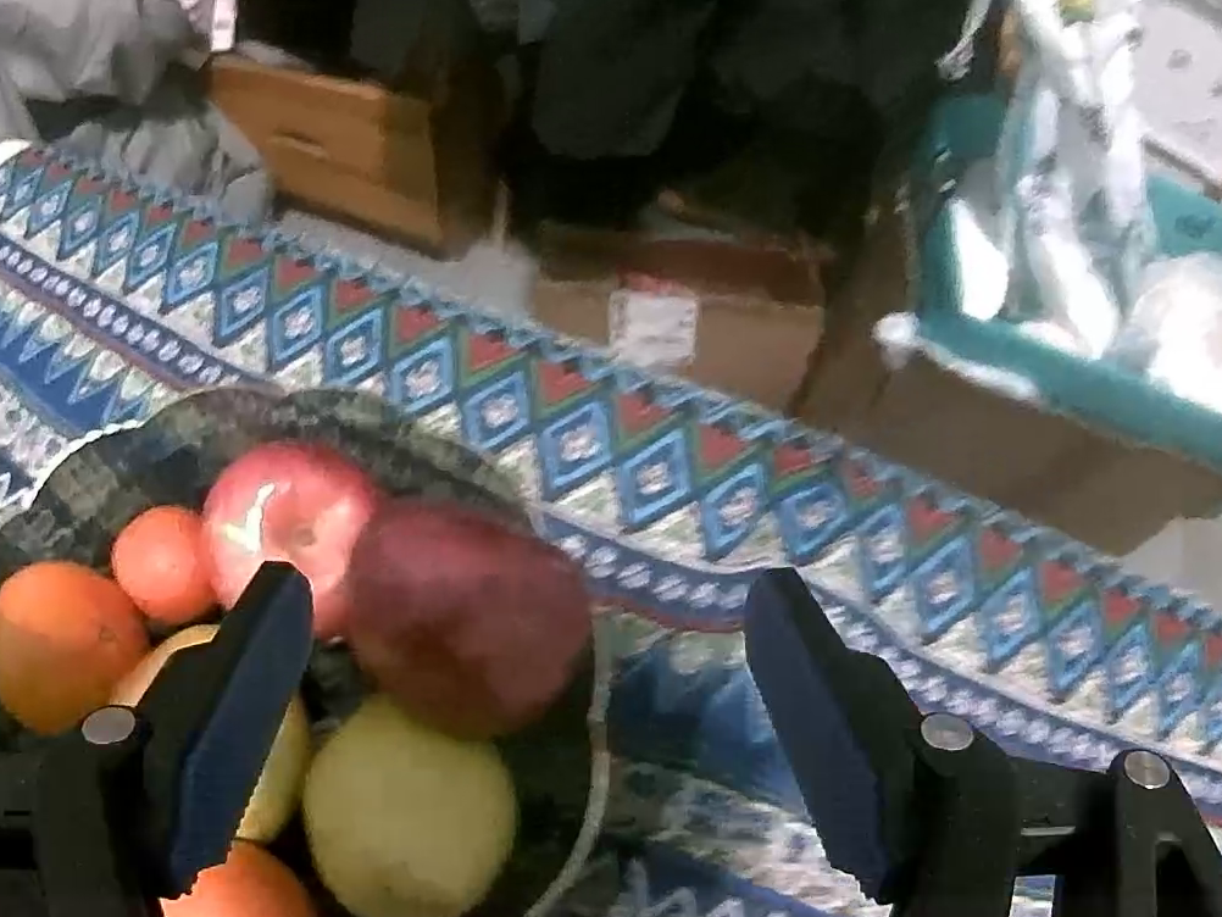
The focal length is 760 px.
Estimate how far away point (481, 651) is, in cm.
18.0
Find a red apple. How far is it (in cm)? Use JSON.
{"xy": [472, 620], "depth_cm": 18.1}
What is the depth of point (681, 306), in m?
0.65
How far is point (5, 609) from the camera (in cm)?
20.8
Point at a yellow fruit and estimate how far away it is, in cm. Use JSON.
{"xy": [405, 806], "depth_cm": 17.5}
